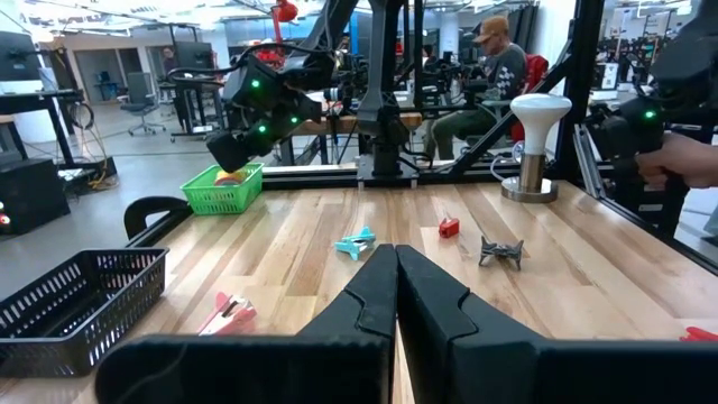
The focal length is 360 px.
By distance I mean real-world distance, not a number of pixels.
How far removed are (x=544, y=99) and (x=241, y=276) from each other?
1.857 ft

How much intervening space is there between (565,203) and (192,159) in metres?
3.78

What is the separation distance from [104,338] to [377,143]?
0.55 metres

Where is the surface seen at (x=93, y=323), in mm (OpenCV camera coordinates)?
(-242, 107, 324)

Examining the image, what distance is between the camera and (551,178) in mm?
759

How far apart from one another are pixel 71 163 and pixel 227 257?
3.88 meters

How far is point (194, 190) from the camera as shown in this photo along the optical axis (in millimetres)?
650

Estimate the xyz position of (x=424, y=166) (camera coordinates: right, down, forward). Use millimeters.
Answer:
(139, -86, 806)

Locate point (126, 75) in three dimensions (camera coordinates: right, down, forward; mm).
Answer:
(-2735, -1504, 4174)

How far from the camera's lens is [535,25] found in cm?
324.8

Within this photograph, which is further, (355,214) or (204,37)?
(204,37)

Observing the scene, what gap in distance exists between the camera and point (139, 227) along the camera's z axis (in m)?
0.63

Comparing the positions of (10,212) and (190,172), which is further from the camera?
(190,172)

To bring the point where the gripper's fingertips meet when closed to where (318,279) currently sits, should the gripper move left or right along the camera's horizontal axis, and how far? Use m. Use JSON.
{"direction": "left", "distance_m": 0.064}

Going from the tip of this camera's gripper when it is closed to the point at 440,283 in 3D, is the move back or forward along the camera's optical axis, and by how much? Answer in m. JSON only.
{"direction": "back", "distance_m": 0.030}

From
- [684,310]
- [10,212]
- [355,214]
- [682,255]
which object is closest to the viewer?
[684,310]

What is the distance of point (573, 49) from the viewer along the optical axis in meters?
0.66

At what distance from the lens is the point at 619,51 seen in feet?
12.07

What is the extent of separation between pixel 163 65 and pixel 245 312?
186.14 inches

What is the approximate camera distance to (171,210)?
64.5 centimetres

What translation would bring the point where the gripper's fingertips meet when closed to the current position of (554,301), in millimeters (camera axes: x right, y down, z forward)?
(198, 84, 279)

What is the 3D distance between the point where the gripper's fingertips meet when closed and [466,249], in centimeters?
42.2

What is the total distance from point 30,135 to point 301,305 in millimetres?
4475

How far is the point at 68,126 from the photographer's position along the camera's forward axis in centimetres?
353.3

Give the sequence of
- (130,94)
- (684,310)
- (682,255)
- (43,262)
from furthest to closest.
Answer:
(130,94)
(43,262)
(682,255)
(684,310)

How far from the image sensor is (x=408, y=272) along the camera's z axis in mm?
86
